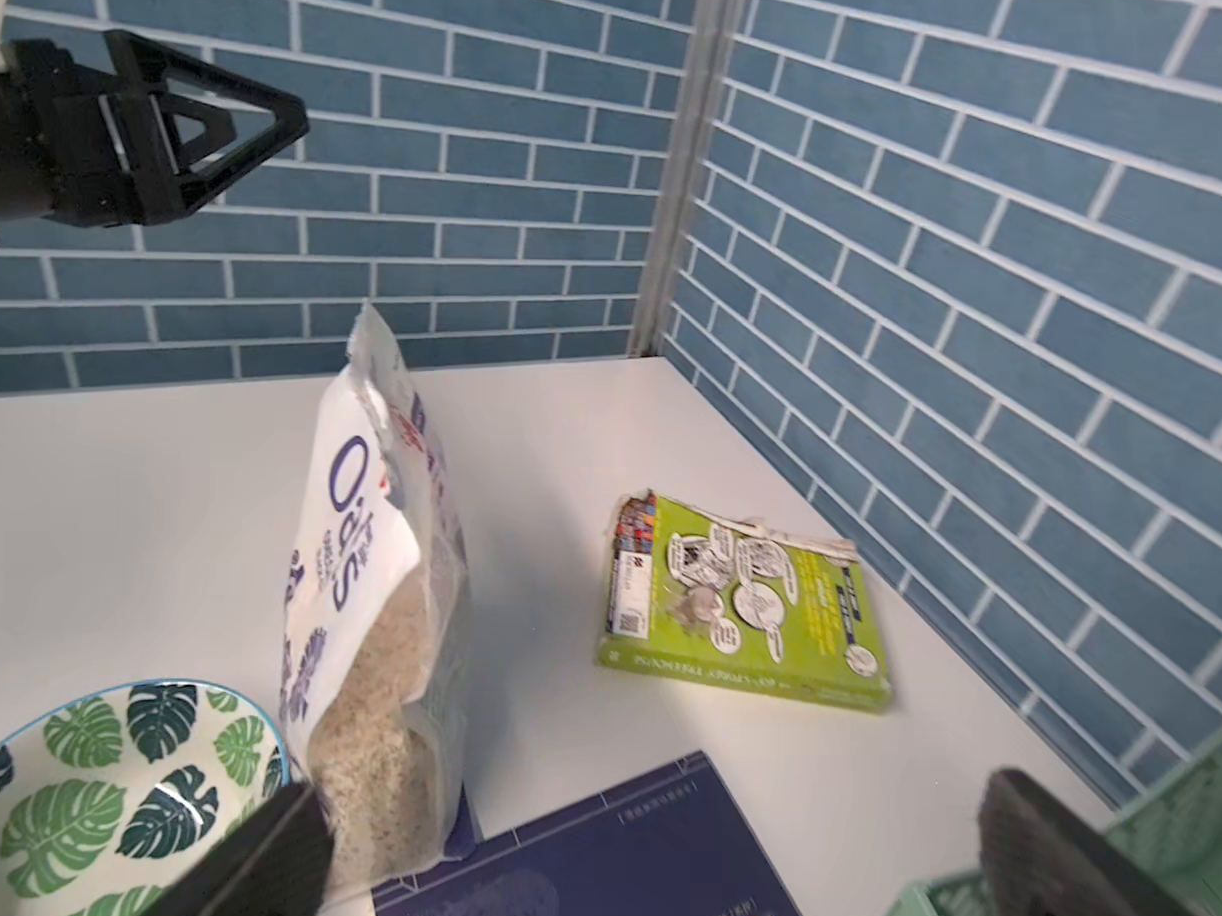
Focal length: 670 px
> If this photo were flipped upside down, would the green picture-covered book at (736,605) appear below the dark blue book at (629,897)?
Yes
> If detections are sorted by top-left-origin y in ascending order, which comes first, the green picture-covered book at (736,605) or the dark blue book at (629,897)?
The green picture-covered book
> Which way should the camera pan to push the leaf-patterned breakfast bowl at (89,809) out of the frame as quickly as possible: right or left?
Right
